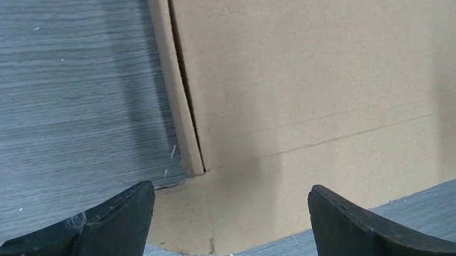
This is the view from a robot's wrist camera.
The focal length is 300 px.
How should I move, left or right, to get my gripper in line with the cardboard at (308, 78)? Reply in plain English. Right, that's it.
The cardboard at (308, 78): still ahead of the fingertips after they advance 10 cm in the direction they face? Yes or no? No.
